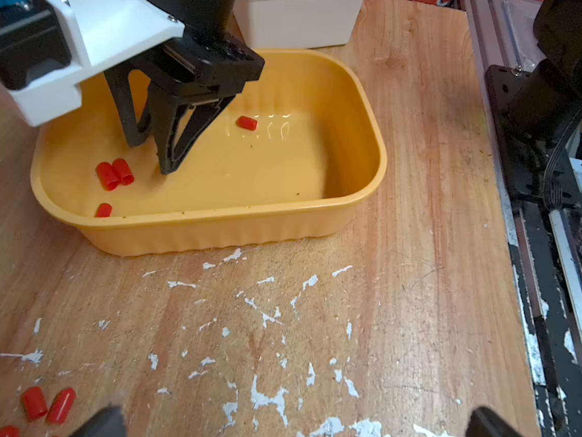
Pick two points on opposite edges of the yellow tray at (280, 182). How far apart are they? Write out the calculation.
Real size ≈ 24.8 cm
Edge pixels: (31, 173), (379, 133)
Size in the image = √((379 − 31)² + (173 − 133)²) = 350 px
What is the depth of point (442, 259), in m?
0.297
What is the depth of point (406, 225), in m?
0.311
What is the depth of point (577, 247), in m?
0.318
